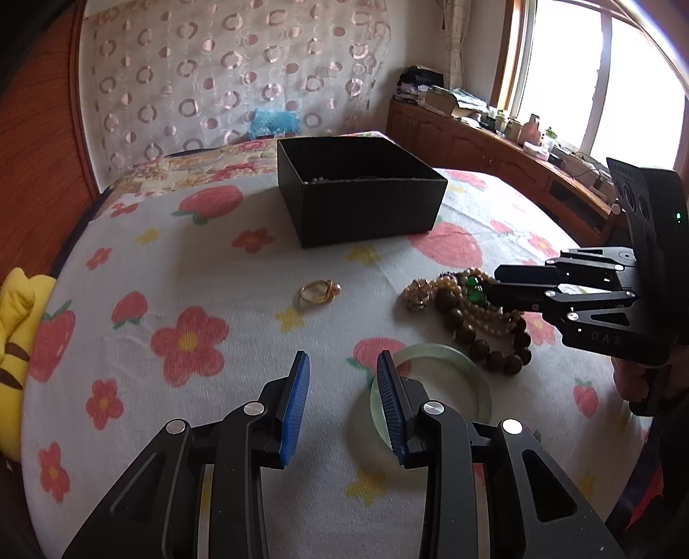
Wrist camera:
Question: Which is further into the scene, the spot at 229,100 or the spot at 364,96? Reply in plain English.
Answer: Between the spot at 364,96 and the spot at 229,100, the one that lies farther from the camera is the spot at 364,96.

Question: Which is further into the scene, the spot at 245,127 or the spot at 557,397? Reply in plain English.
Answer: Between the spot at 557,397 and the spot at 245,127, the one that lies farther from the camera is the spot at 245,127.

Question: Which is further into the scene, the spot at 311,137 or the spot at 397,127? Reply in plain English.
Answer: Between the spot at 397,127 and the spot at 311,137, the one that lies farther from the camera is the spot at 397,127.

